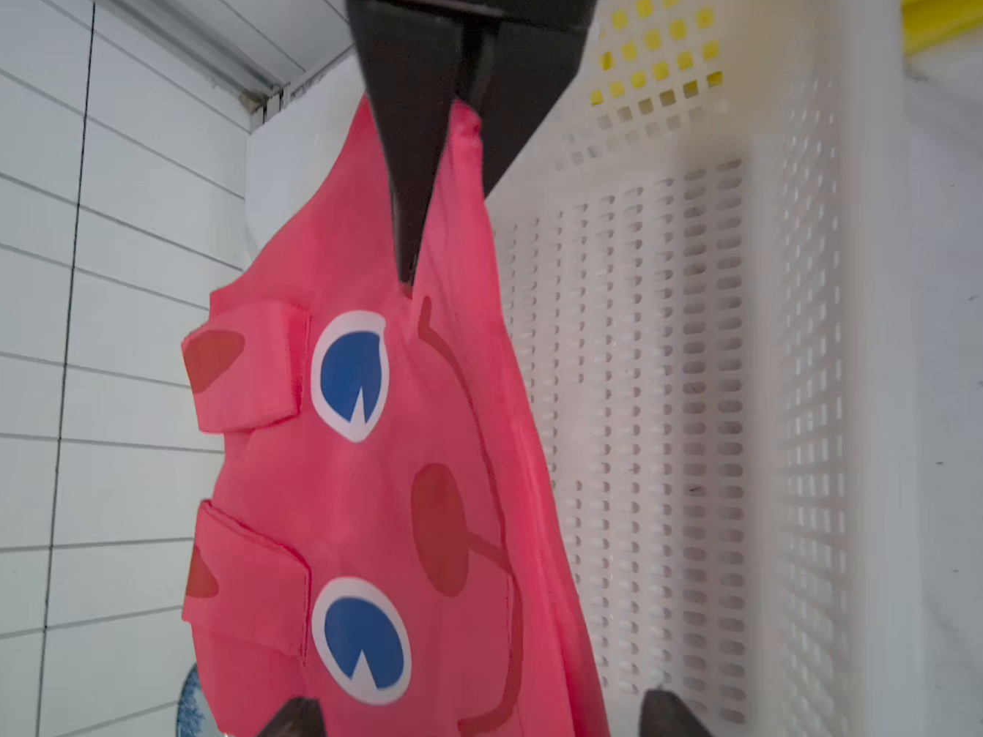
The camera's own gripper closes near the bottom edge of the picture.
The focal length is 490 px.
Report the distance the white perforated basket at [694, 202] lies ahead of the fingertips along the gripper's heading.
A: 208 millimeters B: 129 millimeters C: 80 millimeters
A
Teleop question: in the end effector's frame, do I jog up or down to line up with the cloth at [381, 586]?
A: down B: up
A
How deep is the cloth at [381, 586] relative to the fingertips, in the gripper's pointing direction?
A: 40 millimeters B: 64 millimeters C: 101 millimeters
B
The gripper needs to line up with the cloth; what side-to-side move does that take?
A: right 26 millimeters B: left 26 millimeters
B
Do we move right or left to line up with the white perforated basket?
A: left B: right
B
